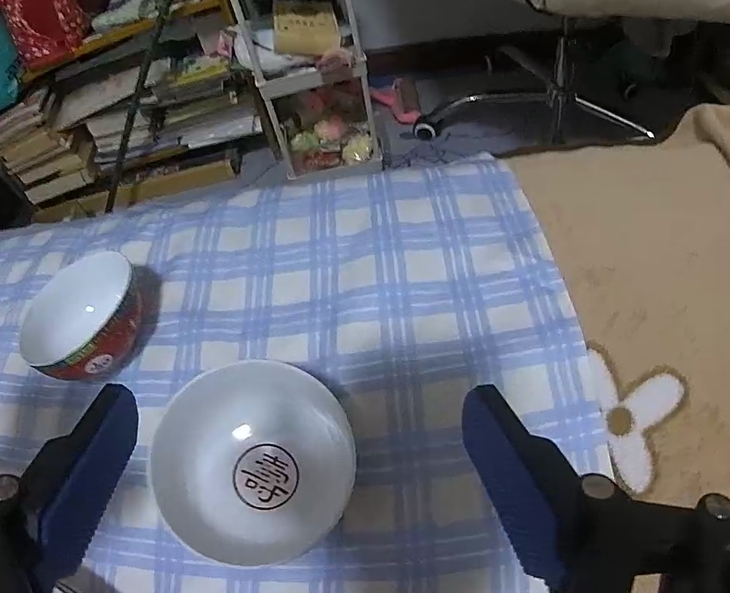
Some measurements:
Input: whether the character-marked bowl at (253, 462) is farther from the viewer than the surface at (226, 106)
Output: Nope.
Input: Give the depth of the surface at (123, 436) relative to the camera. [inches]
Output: 3.9 in.
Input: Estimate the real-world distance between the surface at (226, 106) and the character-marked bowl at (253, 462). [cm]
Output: 91.0 cm.
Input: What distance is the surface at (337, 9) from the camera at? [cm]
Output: 77.5 cm.
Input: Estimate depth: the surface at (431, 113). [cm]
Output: 100.4 cm.
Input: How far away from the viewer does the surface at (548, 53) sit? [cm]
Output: 116.3 cm.
